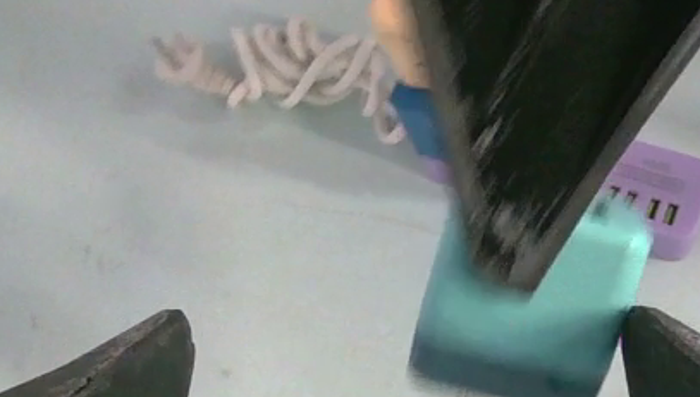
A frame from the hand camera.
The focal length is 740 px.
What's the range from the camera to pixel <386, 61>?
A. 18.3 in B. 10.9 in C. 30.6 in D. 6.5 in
A

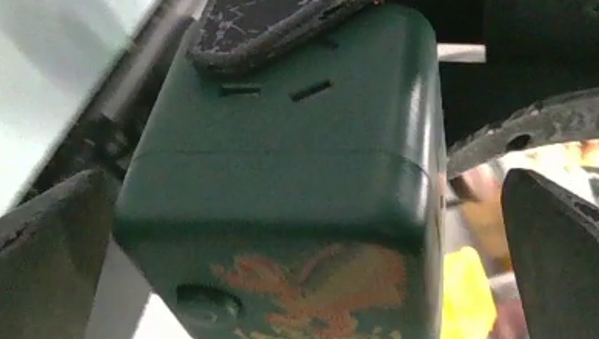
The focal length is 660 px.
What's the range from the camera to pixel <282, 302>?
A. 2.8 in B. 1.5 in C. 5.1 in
C

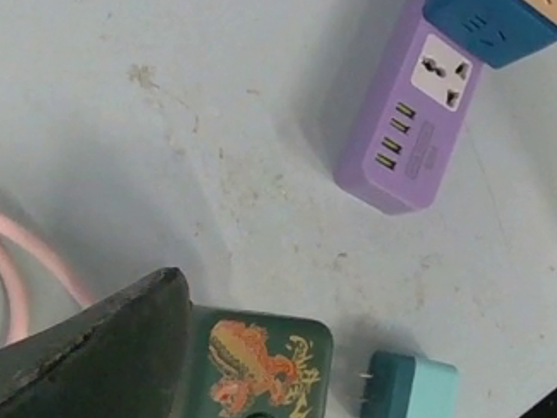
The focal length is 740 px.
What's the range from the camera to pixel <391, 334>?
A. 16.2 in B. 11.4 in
A

